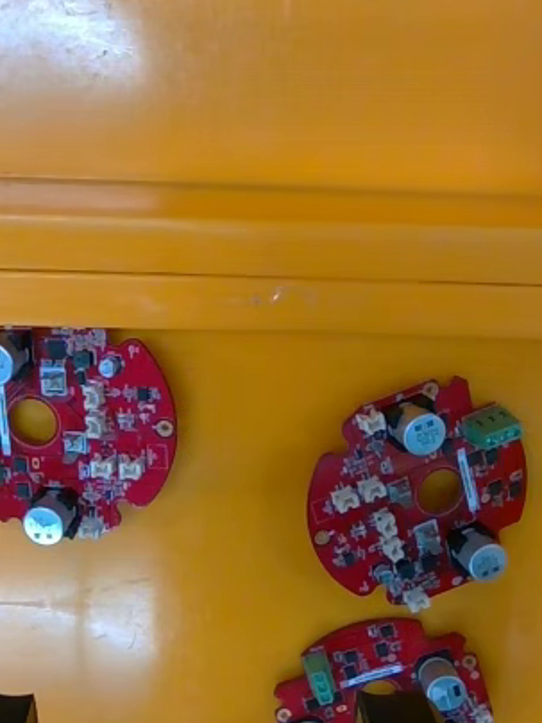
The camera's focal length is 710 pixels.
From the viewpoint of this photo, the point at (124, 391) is 248 mm away.
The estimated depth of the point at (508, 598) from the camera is 307 mm.
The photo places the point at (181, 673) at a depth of 304 mm.
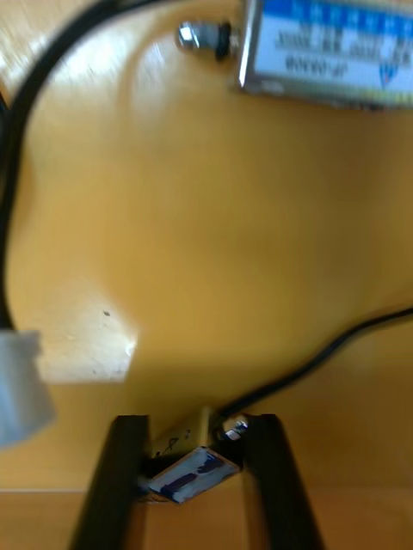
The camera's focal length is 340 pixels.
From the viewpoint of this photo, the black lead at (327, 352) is 95 mm away.
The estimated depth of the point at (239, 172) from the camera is 74 mm.
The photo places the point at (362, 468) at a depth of 115 mm.
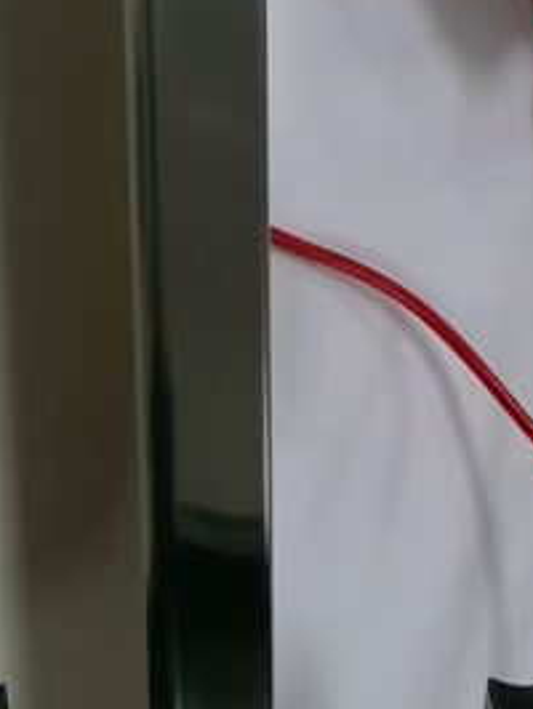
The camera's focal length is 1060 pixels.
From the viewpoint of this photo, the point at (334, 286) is 132 mm away.
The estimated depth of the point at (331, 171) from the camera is 128 mm.
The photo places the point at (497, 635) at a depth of 163 mm.
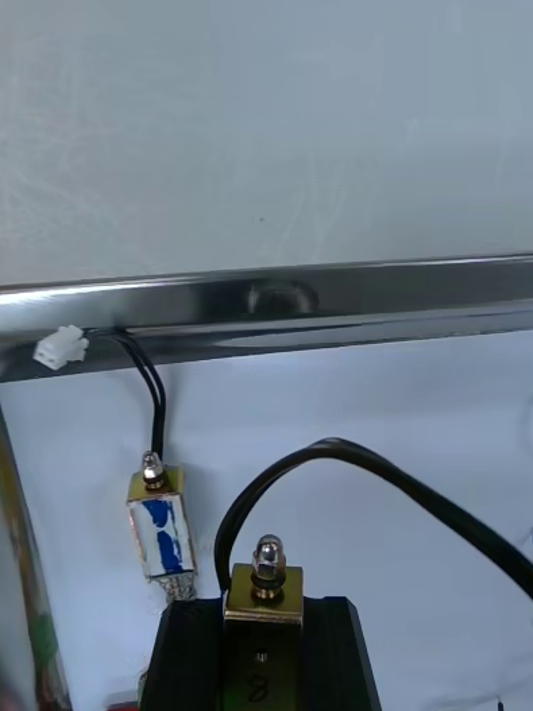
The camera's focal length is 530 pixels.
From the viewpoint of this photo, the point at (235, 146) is 141 mm away.
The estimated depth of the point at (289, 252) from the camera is 149 mm.
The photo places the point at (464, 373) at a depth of 160 mm.
